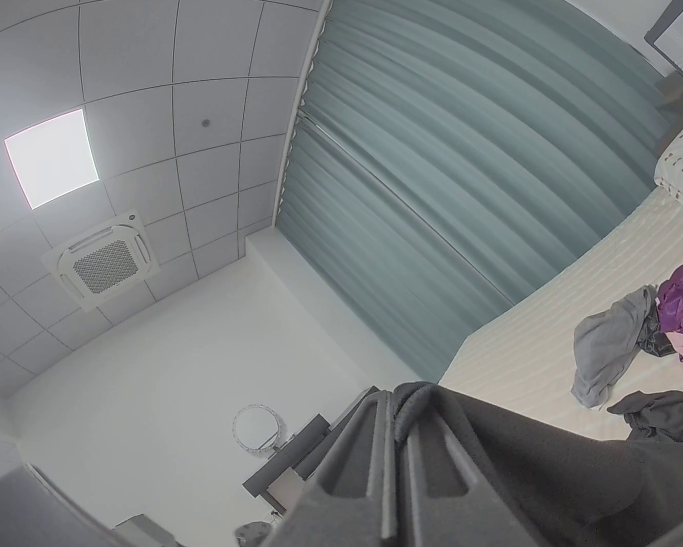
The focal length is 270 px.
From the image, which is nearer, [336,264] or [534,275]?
[534,275]

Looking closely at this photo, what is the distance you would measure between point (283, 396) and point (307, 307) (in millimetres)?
1035

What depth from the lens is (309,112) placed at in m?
2.26

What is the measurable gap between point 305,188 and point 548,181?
2308 millimetres

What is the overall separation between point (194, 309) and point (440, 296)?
111.57 inches

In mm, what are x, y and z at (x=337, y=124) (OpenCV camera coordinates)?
(-68, -1269, 2101)

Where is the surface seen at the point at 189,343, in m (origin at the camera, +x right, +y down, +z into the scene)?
(-1.778, 0.814, 2.912)

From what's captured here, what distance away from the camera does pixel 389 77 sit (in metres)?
1.57

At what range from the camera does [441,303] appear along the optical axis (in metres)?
2.20

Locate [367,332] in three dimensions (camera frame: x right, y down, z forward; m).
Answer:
(0.299, 0.699, 3.113)

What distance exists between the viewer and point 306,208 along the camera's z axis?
296.0 centimetres

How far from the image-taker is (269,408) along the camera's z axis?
2.75m

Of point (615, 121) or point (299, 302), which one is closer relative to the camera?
point (615, 121)

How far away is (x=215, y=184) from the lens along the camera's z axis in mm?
2425

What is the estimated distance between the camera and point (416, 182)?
1.82 m

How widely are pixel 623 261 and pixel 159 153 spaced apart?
2824mm

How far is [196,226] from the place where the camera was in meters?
2.66

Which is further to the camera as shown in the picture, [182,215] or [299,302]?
[299,302]

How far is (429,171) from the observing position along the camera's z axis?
1712mm

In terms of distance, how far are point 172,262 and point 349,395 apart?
2502mm

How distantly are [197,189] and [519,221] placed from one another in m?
2.67

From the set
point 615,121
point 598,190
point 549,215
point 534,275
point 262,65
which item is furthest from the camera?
point 262,65

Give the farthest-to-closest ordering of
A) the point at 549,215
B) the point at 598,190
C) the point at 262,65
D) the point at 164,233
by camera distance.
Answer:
the point at 164,233
the point at 262,65
the point at 549,215
the point at 598,190
